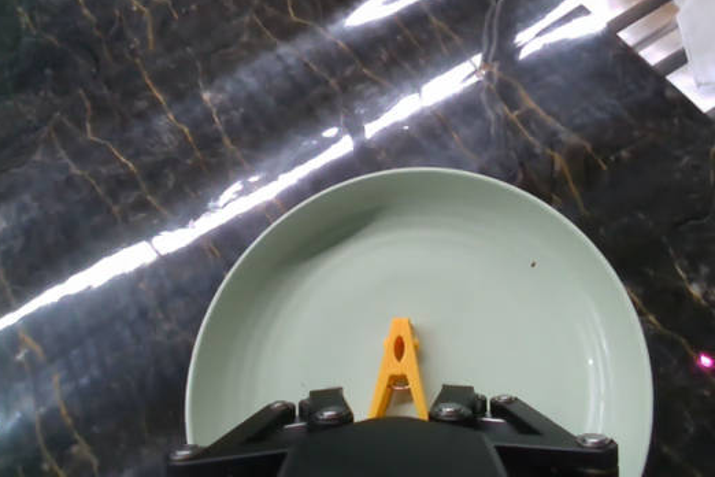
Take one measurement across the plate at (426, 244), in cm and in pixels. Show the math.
Physical size: about 19.0 cm
Opposite edges: (213, 299), (640, 329)
Size in the image = sqrt((640 - 213)^2 + (329 - 299)^2) = 428 px
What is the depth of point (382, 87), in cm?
36.7
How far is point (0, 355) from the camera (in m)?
0.330
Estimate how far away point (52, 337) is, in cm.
33.0
